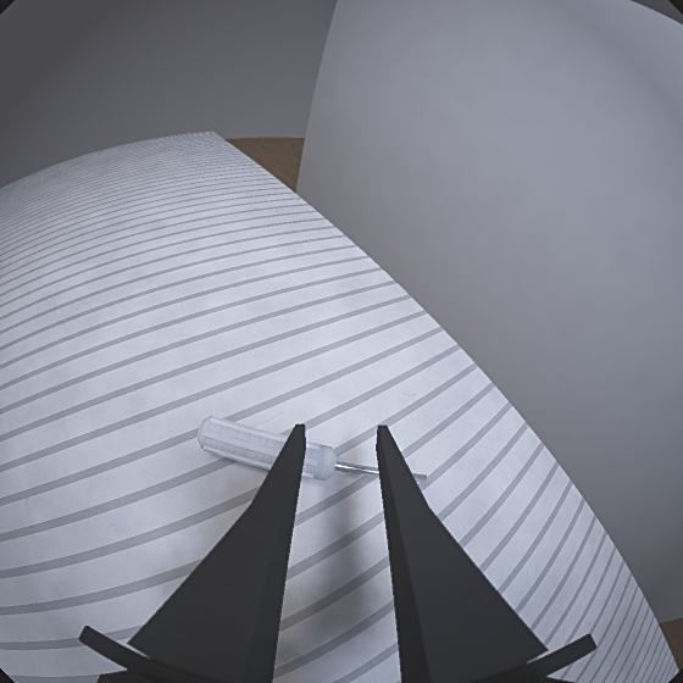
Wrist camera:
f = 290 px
Q1. do i go right to grab the screwdriver at (268, 446)?
A1. no

Q2. What is the full left/right, up/down, forward/back move of the jaws toward the surface at (27, 256) in cm?
A2. left: 39.4 cm, up: 12.6 cm and forward: 10.6 cm

Q3. In the approach direction, what's the distance between the fingertips and the surface at (461, 351) in cm?
A3. 11.9 cm

Q4. Need to align with the surface at (461, 351): what's my horizontal and vertical correction in cm?
A4. right: 10.7 cm and up: 0.3 cm

Q5. If we only count the gripper's forward direction, how far is the surface at (59, 345) from the fingertips in cm?
A5. 3.1 cm

Q6. From this vantage point, how far off is the screwdriver at (268, 446) in cm?
A6. 13.9 cm

Q7. Would the gripper have to move left or right to meet the surface at (59, 345)?
A7. left

